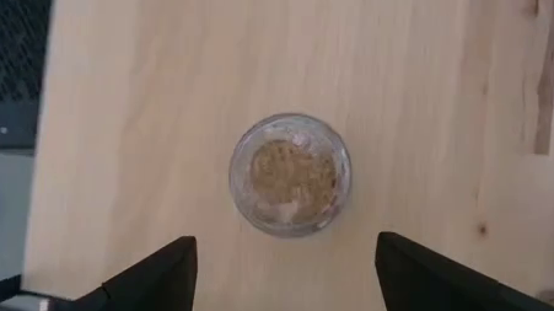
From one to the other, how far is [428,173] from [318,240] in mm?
53

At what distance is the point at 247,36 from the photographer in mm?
183

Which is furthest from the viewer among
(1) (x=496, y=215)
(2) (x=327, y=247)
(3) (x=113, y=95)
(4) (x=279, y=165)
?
(1) (x=496, y=215)

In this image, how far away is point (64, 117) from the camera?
0.638ft

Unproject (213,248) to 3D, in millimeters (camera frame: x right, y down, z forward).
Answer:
(-29, 42, 177)

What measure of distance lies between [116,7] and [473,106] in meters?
0.25

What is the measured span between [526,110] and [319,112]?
0.673ft

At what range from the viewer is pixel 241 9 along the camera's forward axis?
0.606 feet

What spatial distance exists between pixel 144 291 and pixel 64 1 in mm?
186

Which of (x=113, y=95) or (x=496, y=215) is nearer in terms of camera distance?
(x=113, y=95)

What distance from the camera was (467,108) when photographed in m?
0.31

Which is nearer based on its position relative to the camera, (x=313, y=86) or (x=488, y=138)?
(x=313, y=86)

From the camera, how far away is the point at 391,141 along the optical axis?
6.67 inches

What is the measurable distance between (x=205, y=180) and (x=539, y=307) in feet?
0.45

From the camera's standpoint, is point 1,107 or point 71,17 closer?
point 71,17

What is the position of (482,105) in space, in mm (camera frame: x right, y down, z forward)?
(151, -37, 305)

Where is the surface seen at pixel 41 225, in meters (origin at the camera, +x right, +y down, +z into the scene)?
(-0.119, 0.035, 0.192)

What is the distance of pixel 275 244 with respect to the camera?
0.567 ft

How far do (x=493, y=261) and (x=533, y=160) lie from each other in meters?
0.08

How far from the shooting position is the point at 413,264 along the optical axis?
0.288ft

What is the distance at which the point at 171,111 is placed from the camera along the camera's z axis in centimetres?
18.6

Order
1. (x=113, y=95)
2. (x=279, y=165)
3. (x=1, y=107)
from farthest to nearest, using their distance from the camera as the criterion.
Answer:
(x=1, y=107) > (x=113, y=95) > (x=279, y=165)

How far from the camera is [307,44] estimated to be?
7.02 inches
